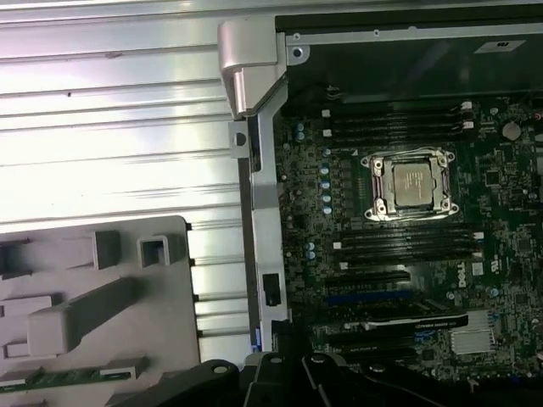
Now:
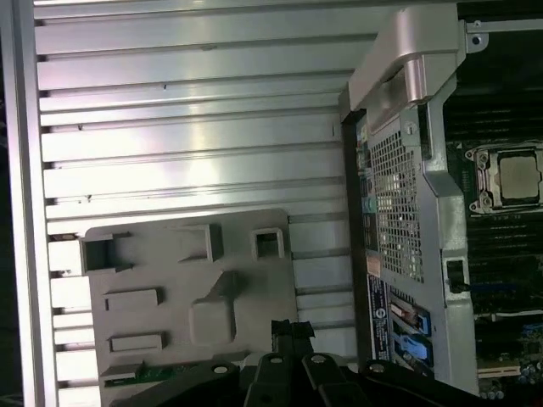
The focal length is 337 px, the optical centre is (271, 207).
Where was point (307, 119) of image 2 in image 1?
[206, 126]
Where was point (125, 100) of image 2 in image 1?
[27, 108]
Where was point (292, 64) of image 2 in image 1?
[192, 72]
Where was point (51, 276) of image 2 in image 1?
out of view
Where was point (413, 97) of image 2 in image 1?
[240, 109]
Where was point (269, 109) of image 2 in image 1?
[169, 117]
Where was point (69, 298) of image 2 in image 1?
out of view
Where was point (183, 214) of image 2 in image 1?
[83, 221]
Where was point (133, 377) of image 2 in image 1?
[24, 384]
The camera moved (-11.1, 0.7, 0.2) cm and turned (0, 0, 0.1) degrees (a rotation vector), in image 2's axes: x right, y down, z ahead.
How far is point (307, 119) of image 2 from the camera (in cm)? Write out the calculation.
Match in image 1: (206, 126)
Lens distortion: small
Without the rotation = (206, 126) rotated by (0, 0, -0.1) degrees = (206, 126)
Disparity in x = 206 − 307 = -101 px
Pixels from centre = 206 − 271 = -65 px
Depth = (focal length × move right − pixels from centre × move ahead) / disparity = (337 × (-11.1) − (-65) × 0.2) / (-101) = (-3740.7 − (-13)) / (-101) = -3727.7 / (-101) = 36.9 cm
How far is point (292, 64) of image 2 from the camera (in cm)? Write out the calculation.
Match in image 1: (192, 72)
Lens distortion: small
Without the rotation = (192, 72) rotated by (0, 0, -0.1) degrees = (192, 72)
Disparity in x = 192 − 292 = -100 px
Pixels from centre = 192 − 271 = -79 px
Depth = (focal length × move right − pixels from centre × move ahead) / disparity = (337 × (-11.1) − (-79) × 0.2) / (-100) = (-3740.7 − (-15.8)) / (-100) = -3724.9 / (-100) = 37.2 cm
